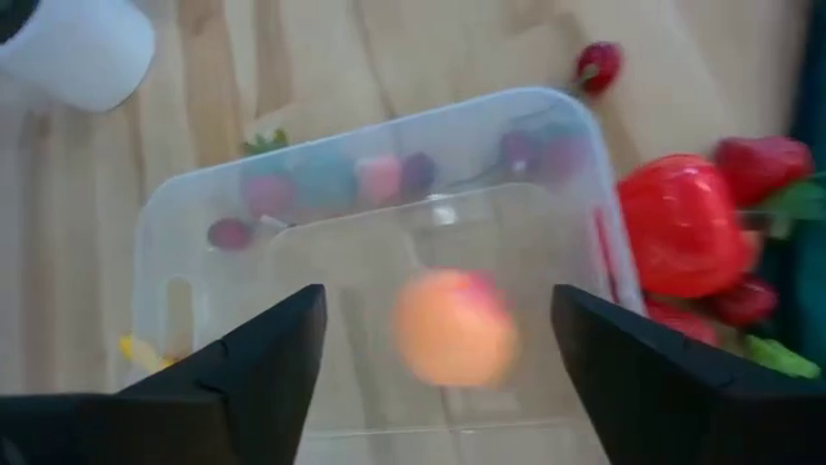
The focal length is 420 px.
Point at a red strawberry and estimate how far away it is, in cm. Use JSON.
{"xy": [767, 162], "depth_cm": 17.0}
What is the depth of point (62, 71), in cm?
29.1
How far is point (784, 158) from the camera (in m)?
0.168
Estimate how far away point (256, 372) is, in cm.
6.5
